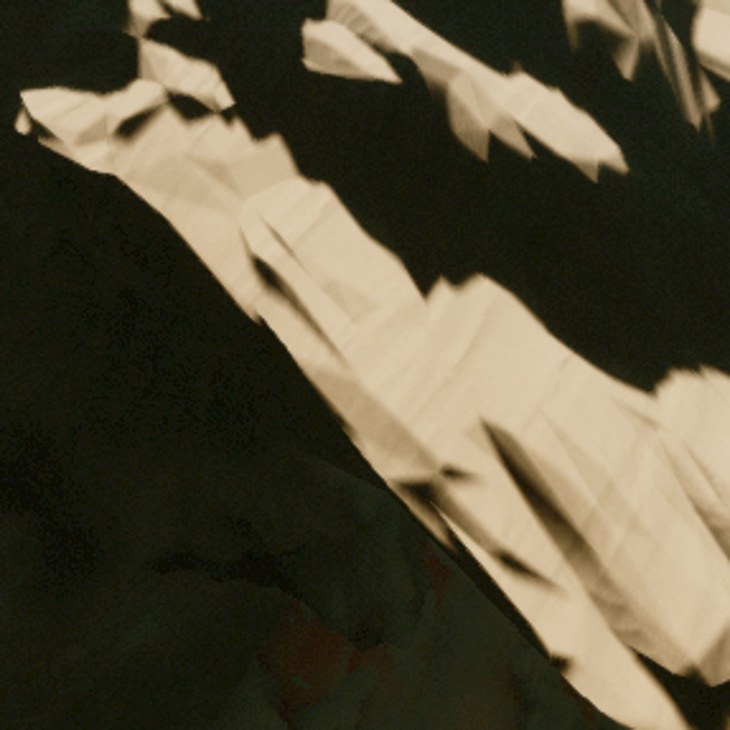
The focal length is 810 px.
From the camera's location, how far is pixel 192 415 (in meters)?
15.8

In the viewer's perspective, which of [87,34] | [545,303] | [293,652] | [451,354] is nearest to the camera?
[451,354]

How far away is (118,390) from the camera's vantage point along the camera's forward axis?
1620 centimetres

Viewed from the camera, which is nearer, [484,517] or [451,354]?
[484,517]

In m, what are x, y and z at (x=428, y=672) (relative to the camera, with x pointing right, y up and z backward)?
(2.07, -9.95, -29.42)

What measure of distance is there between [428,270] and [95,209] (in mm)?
6007

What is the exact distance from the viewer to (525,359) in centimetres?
1208

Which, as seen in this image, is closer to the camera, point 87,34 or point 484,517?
point 484,517

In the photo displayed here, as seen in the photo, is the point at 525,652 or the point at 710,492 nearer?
the point at 710,492

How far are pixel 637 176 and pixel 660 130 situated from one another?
116cm

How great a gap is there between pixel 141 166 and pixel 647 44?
8.68 m

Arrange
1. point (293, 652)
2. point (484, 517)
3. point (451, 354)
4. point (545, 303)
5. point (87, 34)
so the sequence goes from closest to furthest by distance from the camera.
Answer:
point (484, 517) < point (451, 354) < point (545, 303) < point (87, 34) < point (293, 652)

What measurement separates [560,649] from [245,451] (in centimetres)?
745

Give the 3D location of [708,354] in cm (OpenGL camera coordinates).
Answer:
(547, 28, -1333)

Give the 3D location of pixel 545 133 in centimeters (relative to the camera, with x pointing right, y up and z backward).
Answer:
(279, 365, -1228)

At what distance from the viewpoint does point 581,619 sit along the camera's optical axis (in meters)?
11.2

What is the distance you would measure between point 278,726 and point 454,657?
9277mm

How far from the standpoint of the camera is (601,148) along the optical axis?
40.7ft

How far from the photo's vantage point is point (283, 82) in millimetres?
13625

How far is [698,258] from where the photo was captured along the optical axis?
540 inches

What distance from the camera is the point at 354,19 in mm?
12808

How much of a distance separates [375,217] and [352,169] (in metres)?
1.09

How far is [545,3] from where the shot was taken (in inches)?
503
